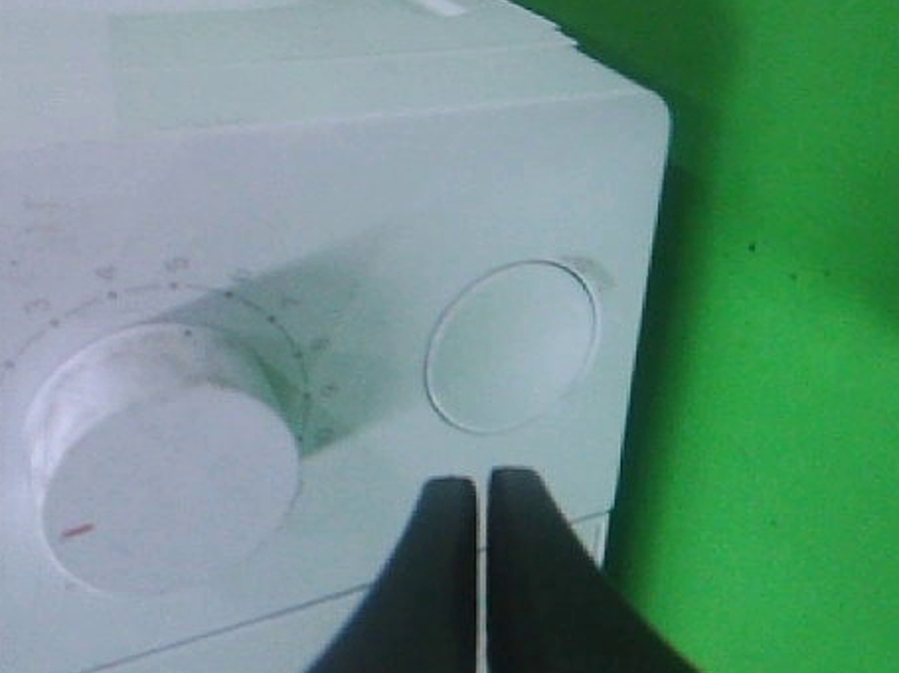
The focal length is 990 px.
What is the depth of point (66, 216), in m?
0.13
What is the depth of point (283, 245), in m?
0.14
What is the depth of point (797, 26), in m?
0.16
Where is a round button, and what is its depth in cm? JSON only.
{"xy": [512, 344], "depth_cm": 16.6}
